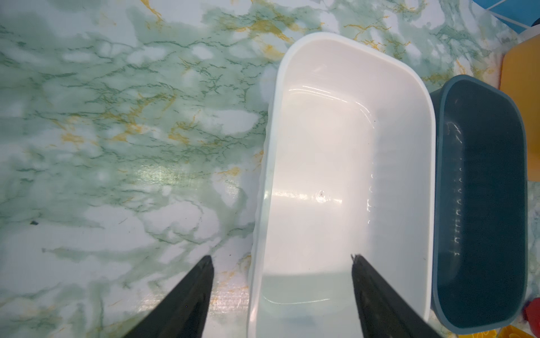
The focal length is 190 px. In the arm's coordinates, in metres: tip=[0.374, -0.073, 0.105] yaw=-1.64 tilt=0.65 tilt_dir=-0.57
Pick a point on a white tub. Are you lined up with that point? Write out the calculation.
White tub: pixel (347, 176)
Going straight down, the gripper lands at: (263, 247)
Gap right in the picture ≈ 0.117 m
Gap up in the picture ≈ 0.041 m
Picture right, in the arm's axes = (cos(yaw), sin(yaw)) = (cos(-1.64), sin(-1.64)) = (-0.069, -0.998)
Picture up, in the arm's axes = (-sin(yaw), cos(yaw)) = (0.998, -0.069)
Move = gap right * picture right + gap up * picture up = 0.117 * (-0.069, -0.998) + 0.041 * (0.998, -0.069) = (0.033, -0.120) m
Goal = tip + move = (0.374, -0.073) + (0.033, -0.120) = (0.407, -0.193) m
Distance to move = sqrt(0.033^2 + (-0.120)^2) = 0.124 m
Lined up (within 0.02 m)? 0.124 >= 0.02, so no
